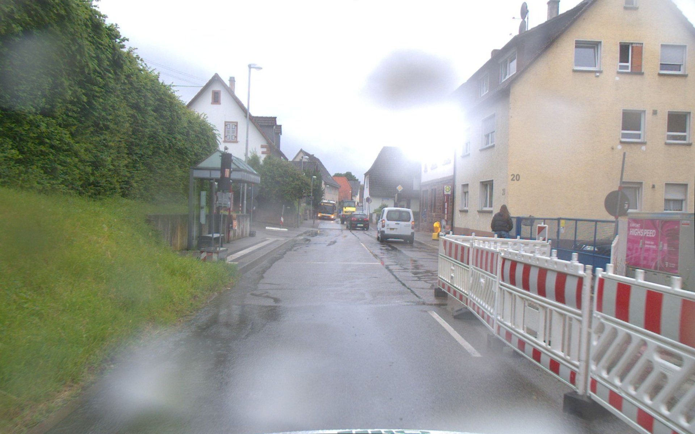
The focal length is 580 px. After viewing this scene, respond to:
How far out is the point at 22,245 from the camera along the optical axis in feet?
23.8

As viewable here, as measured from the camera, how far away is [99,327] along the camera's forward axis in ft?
20.0

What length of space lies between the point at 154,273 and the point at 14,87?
453 cm

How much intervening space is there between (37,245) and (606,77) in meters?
23.1

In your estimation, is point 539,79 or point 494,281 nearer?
point 494,281

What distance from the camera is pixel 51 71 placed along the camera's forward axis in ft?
37.6

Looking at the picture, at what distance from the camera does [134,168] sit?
18556 millimetres

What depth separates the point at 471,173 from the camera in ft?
100

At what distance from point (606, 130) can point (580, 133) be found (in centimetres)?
110

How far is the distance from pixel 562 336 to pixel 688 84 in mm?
23712

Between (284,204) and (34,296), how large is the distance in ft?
136

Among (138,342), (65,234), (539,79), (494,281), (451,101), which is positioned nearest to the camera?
(138,342)

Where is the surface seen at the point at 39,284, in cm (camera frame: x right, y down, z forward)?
(-362, 78, 675)

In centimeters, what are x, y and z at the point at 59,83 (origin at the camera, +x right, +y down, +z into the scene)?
(-601, -255, 1197)

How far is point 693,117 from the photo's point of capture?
80.8 feet

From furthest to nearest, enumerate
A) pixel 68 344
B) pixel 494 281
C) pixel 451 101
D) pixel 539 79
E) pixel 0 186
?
pixel 451 101 > pixel 539 79 > pixel 0 186 > pixel 494 281 > pixel 68 344

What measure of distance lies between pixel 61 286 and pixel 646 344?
241 inches

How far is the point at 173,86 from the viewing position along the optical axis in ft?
66.4

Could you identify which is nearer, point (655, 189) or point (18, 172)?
point (18, 172)

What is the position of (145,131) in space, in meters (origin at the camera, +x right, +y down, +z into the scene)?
(-6.55, -2.46, 18.45)

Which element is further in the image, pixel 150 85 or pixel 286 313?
pixel 150 85

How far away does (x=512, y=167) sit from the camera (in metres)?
24.4

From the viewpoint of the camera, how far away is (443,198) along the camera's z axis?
3791cm
